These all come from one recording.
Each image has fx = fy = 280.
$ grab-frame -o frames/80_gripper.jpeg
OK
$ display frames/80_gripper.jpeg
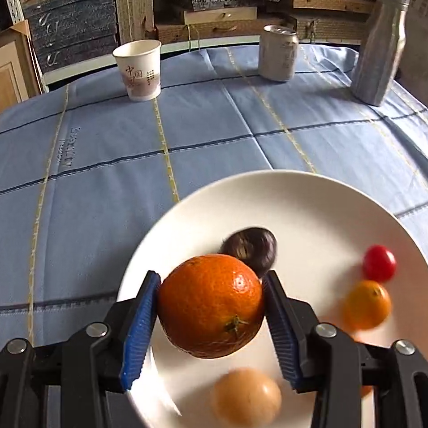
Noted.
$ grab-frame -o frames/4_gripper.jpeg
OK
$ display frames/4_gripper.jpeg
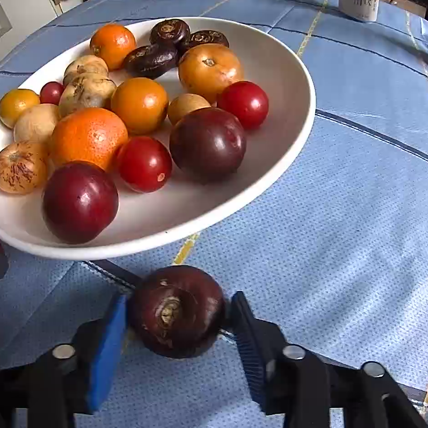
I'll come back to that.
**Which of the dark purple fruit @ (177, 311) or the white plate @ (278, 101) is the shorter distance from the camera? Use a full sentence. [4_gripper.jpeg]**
Checking the dark purple fruit @ (177, 311) against the white plate @ (278, 101), the one with less depth is the dark purple fruit.

